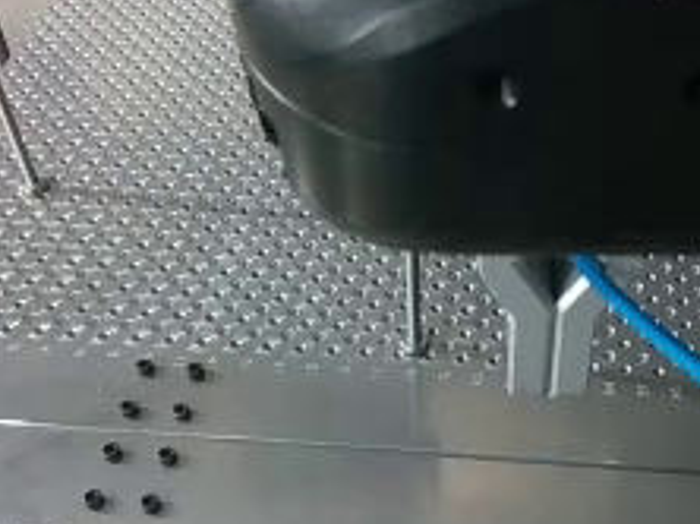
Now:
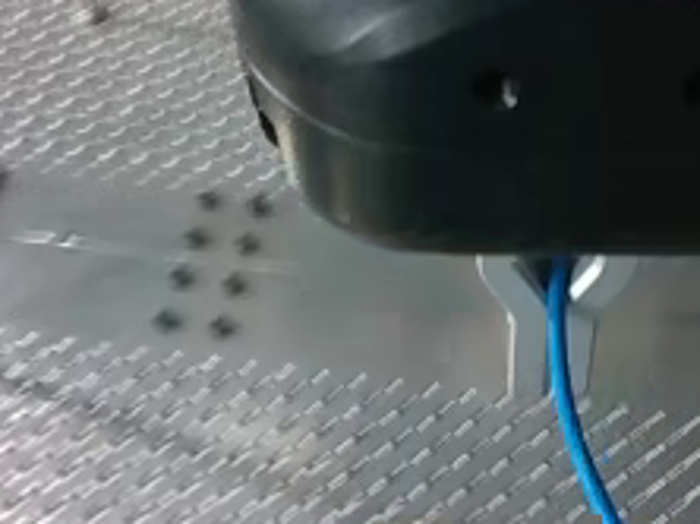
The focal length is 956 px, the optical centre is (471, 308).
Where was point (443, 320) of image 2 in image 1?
[383, 482]
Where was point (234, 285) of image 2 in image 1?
[170, 457]
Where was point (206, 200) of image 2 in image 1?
[146, 367]
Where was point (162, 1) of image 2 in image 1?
[108, 169]
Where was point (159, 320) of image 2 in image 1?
[88, 499]
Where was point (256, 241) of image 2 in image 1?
[196, 408]
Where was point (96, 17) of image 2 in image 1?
[40, 187]
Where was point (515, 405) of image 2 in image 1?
out of view
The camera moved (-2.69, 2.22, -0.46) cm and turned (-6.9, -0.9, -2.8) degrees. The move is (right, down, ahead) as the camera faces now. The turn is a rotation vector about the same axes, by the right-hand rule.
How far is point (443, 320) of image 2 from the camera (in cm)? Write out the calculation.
In image 1: (383, 482)
Lens distortion: small
Without the rotation = (383, 482) rotated by (6.9, 0.9, 2.8) degrees = (394, 361)
Shift in x = 394 - 443 = -49 px
Pixels from centre = 394 - 471 = -77 px
Depth = (focal length × move right - pixels from centre × move ahead) / shift = (956 × (-2.69) - (-77) × (-0.46)) / (-49) = (-2571.64 - 35.42) / (-49) = -2607.06 / (-49) = 53.2 cm
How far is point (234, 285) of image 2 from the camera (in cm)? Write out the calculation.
In image 1: (170, 457)
Lens distortion: small
Without the rotation = (170, 457) rotated by (6.9, 0.9, 2.8) degrees = (185, 326)
Shift in x = 185 - 234 = -49 px
Pixels from centre = 185 - 471 = -286 px
Depth = (focal length × move right - pixels from centre × move ahead) / shift = (956 × (-2.69) - (-286) × (-0.46)) / (-49) = (-2571.64 - 131.56) / (-49) = -2703.2 / (-49) = 55.2 cm
